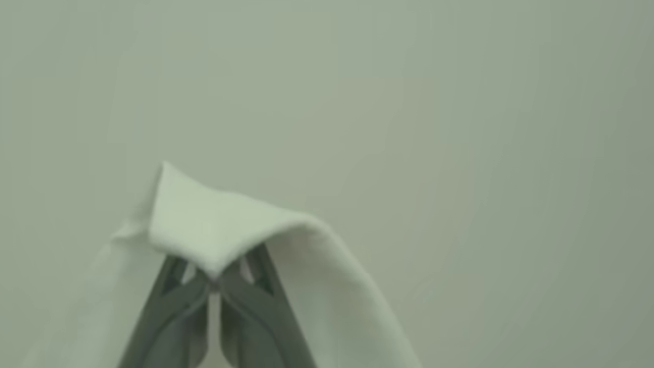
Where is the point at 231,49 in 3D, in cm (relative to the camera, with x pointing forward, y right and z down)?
(39.4, -7.5, -10.9)

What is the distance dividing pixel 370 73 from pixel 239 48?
0.113 m

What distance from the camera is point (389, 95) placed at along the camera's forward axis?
1.452 ft

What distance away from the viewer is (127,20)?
14.32 inches

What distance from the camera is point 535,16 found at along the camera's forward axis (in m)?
0.474

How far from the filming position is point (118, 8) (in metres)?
0.361

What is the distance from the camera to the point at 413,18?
17.33 inches

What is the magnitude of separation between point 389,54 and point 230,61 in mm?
135

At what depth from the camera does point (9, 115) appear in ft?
1.075

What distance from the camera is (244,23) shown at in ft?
1.301

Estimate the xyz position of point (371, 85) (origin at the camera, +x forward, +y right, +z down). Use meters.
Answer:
(0.437, 0.036, -0.084)

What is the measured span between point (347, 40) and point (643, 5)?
27.5cm

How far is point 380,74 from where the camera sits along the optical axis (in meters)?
0.439

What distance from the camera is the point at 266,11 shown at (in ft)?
1.316

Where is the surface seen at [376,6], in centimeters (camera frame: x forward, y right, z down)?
(43.0, 4.0, -14.8)
